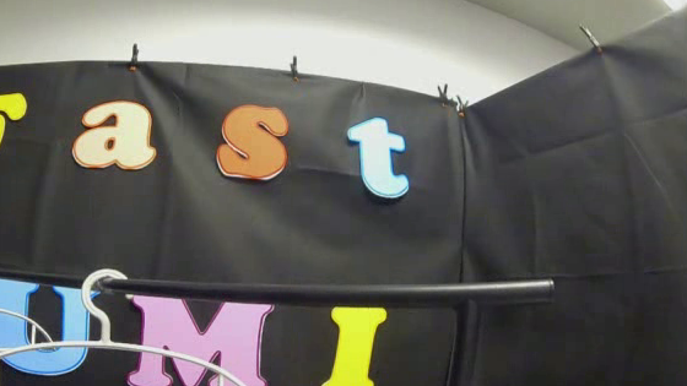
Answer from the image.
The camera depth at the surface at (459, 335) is 112.0 centimetres.
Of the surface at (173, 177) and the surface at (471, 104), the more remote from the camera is the surface at (471, 104).
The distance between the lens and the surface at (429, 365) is 105.4 centimetres.
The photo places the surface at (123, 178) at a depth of 88.8 centimetres.
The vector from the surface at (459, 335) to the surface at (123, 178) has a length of 110.5 centimetres.
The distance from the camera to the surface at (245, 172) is 104.4 centimetres.
